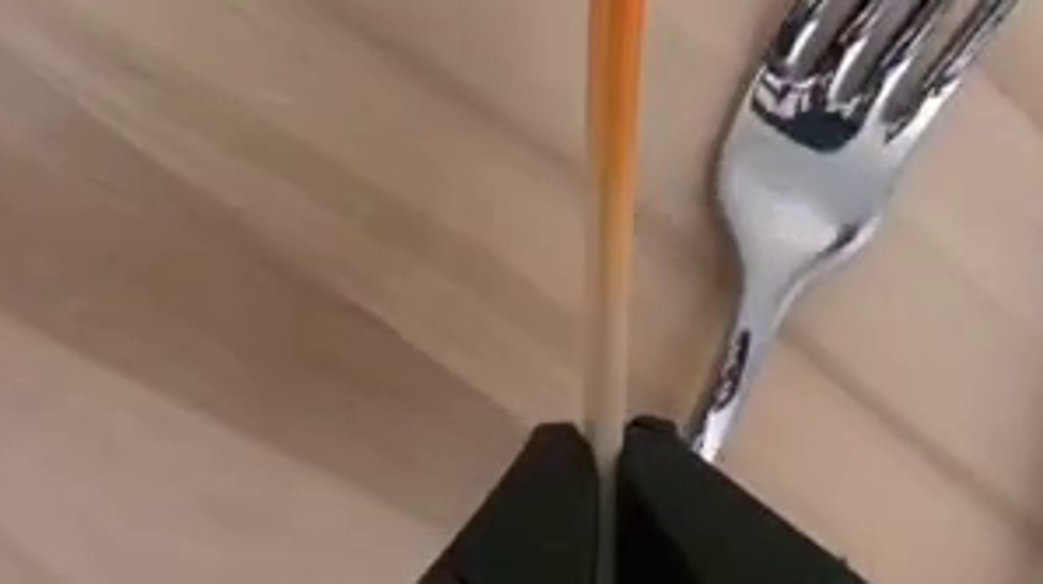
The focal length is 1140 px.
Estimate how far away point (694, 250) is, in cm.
13.4
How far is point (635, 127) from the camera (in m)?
0.129
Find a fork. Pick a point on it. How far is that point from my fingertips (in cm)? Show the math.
Where the fingertips would meet: pixel (618, 467), depth ~ 10.9 cm
Fork: pixel (852, 85), depth ~ 13.2 cm
Ahead = object depth - fingertip depth = 13.2 - 10.9 = 2.3 cm
Right of the fingertips ~ 2.9 cm
Down from the fingertips ~ -4.0 cm
Total distance = sqrt(ahead**2 + right**2 + down**2) = sqrt(2.3**2 + 2.9**2 + (-4.0)**2) = 5.4 cm
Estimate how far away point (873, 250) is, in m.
0.137
